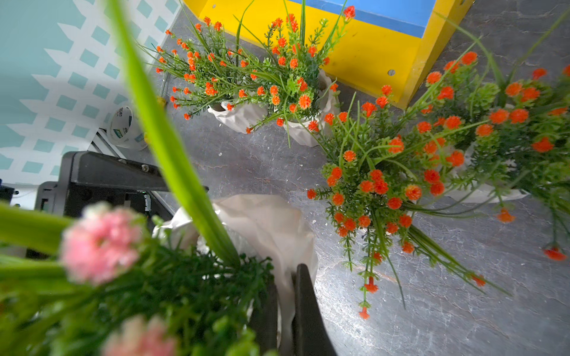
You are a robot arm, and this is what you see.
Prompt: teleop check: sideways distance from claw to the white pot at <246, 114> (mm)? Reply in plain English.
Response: It's 59 mm to the left.

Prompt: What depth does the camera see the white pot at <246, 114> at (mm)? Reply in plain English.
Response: The camera is 334 mm from the white pot at <246, 114>.

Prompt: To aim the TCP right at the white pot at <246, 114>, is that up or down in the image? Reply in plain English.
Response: The answer is up.

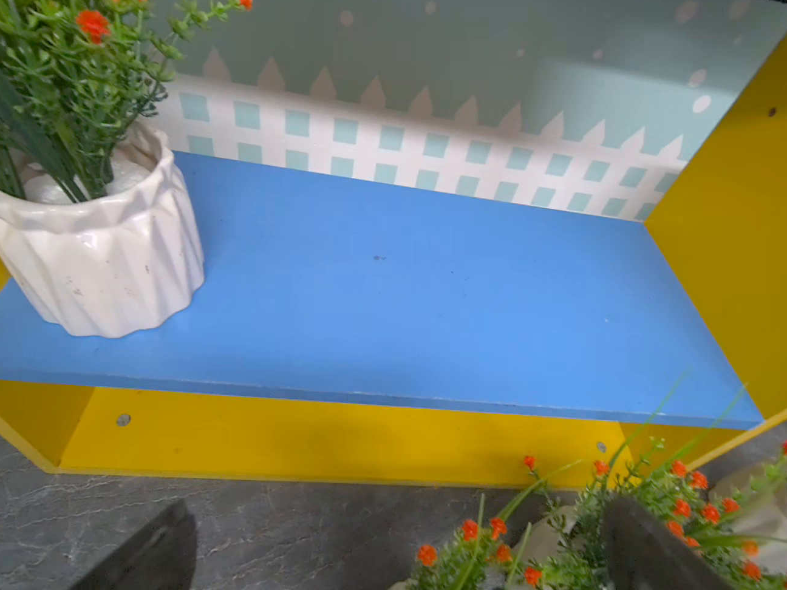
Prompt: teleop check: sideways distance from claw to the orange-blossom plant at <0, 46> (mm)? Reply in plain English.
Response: It's 136 mm to the left.

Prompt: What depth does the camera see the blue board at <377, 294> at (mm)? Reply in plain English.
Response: The camera is 283 mm from the blue board at <377, 294>.

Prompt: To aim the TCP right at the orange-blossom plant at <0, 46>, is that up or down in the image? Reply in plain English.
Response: The answer is up.

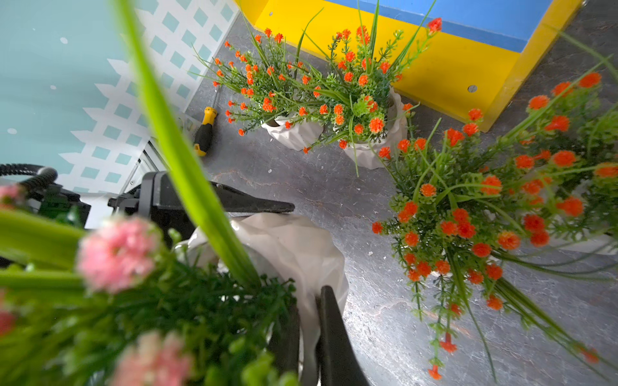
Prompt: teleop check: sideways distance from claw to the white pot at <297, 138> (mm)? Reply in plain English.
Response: It's 14 mm to the left.

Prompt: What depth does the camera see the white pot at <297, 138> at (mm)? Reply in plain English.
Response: The camera is 349 mm from the white pot at <297, 138>.

